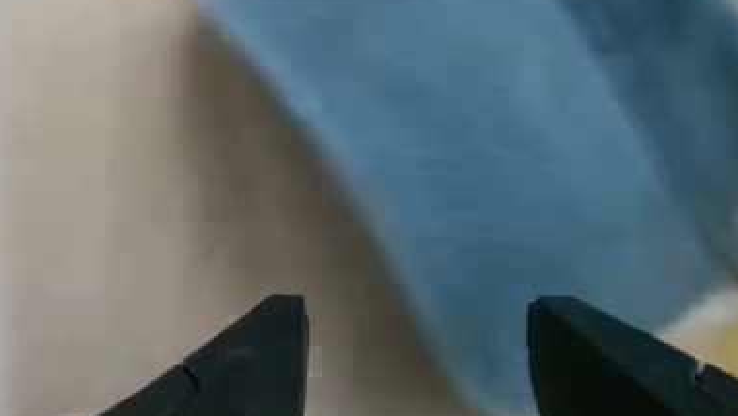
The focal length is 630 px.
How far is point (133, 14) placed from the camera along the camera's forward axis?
0.473ft

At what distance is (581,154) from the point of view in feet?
0.426

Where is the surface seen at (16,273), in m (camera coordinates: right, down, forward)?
(-0.061, 0.011, 0.108)

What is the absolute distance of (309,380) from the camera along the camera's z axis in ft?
0.405

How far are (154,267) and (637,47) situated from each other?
11.1 centimetres

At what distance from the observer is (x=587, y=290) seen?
130 millimetres

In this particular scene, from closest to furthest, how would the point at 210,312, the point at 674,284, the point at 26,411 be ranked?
the point at 26,411 → the point at 210,312 → the point at 674,284

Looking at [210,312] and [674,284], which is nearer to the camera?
[210,312]

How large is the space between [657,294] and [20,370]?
134 mm

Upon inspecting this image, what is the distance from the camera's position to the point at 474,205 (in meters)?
0.115

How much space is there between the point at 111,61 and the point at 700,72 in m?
0.129

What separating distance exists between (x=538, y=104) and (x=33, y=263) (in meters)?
0.100

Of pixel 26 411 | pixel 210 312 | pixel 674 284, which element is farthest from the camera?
pixel 674 284

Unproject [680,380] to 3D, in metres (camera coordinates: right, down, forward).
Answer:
(0.035, 0.020, 0.072)

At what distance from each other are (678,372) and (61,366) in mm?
93

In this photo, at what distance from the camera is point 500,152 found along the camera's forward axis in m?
0.119

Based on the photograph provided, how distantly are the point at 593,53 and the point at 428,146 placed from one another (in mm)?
51

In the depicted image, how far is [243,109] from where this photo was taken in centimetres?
14.6

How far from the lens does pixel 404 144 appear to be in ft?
0.363

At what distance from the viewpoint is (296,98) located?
107mm

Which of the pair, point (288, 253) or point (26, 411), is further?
point (288, 253)

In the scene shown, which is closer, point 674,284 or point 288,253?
point 288,253

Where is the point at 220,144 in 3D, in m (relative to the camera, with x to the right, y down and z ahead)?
(-0.033, -0.014, 0.139)
